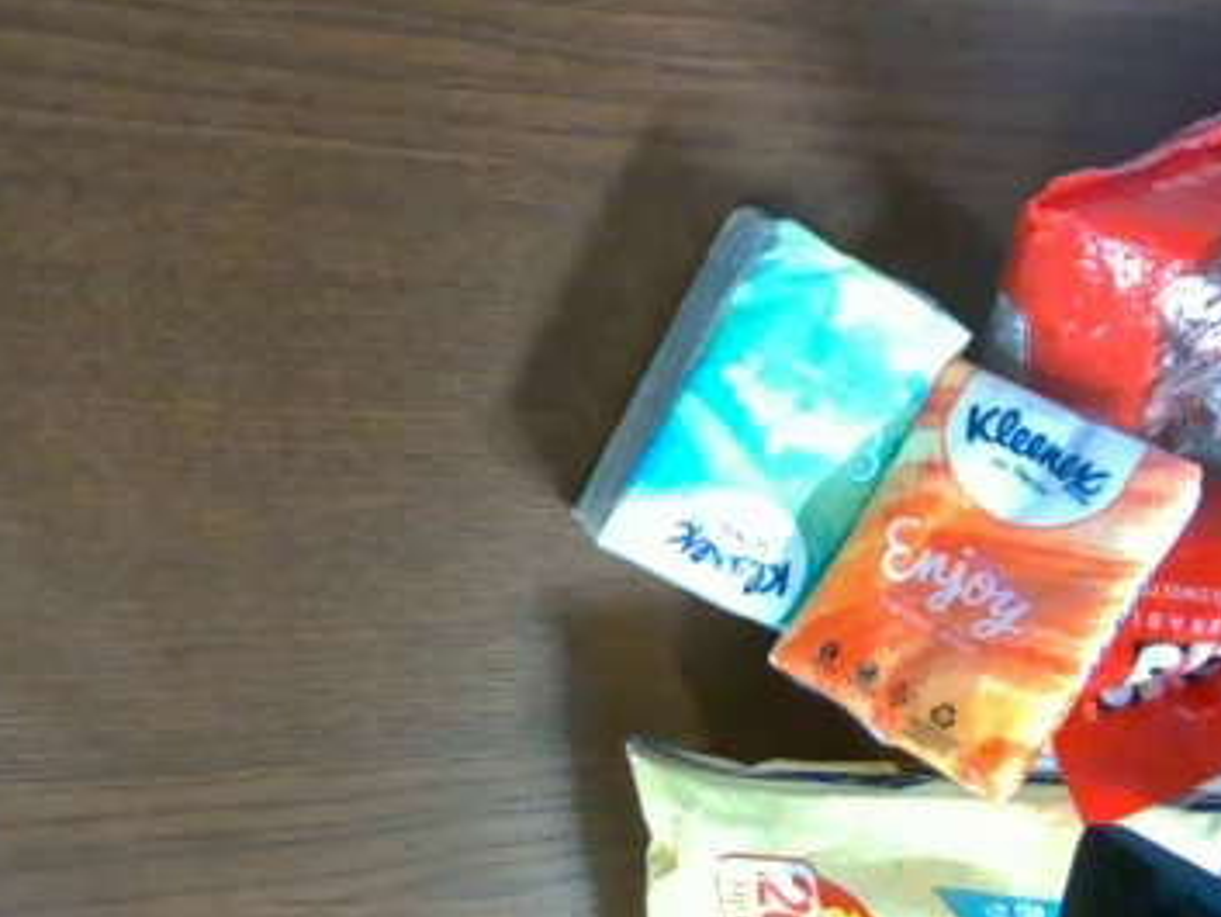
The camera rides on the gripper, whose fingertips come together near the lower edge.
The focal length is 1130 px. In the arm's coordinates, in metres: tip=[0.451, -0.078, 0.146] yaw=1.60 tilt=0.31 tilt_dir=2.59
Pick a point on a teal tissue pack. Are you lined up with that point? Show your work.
Teal tissue pack: at (811, 344)
Spot straight below the gripper: (393, 510)
Error right in the image ~ 0.081 m
Error up in the image ~ 0.039 m
Image right, in the arm's axes = (cos(yaw), sin(yaw)) = (cos(1.60), sin(1.60)) = (-0.029, 1.000)
Image up, in the arm's axes = (-sin(yaw), cos(yaw)) = (-1.000, -0.029)
Move = error right * image right + error up * image up = 0.081 * (-0.029, 1.000) + 0.039 * (-1.000, -0.029) = (-0.041, 0.080) m
New position = tip + move = (0.451, -0.078) + (-0.041, 0.080) = (0.410, 0.002) m
Distance to move = sqrt((-0.041)**2 + 0.080**2) = 0.090 m
Lined up (within 0.02 m)? 0.090 >= 0.02, so no
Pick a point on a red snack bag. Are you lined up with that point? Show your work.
Red snack bag: at (1219, 299)
Spot straight below the gripper: (393, 510)
Error right in the image ~ 0.155 m
Error up in the image ~ 0.048 m
Image right, in the arm's axes = (cos(yaw), sin(yaw)) = (cos(1.60), sin(1.60)) = (-0.029, 1.000)
Image up, in the arm's axes = (-sin(yaw), cos(yaw)) = (-1.000, -0.029)
Move = error right * image right + error up * image up = 0.155 * (-0.029, 1.000) + 0.048 * (-1.000, -0.029) = (-0.052, 0.154) m
New position = tip + move = (0.451, -0.078) + (-0.052, 0.154) = (0.399, 0.076) m
Distance to move = sqrt((-0.052)**2 + 0.154**2) = 0.163 m
Lined up (within 0.02 m)? 0.163 >= 0.02, so no
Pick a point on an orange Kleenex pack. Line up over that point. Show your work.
Orange Kleenex pack: at (1025, 513)
Spot straight below the gripper: (393, 510)
Error right in the image ~ 0.119 m
Error up in the image ~ 0.008 m
Image right, in the arm's axes = (cos(yaw), sin(yaw)) = (cos(1.60), sin(1.60)) = (-0.029, 1.000)
Image up, in the arm's axes = (-sin(yaw), cos(yaw)) = (-1.000, -0.029)
Move = error right * image right + error up * image up = 0.119 * (-0.029, 1.000) + 0.008 * (-1.000, -0.029) = (-0.011, 0.119) m
New position = tip + move = (0.451, -0.078) + (-0.011, 0.119) = (0.440, 0.041) m
Distance to move = sqrt((-0.011)**2 + 0.119**2) = 0.120 m
Lined up already (within 0.02 m)? 0.120 >= 0.02, so no
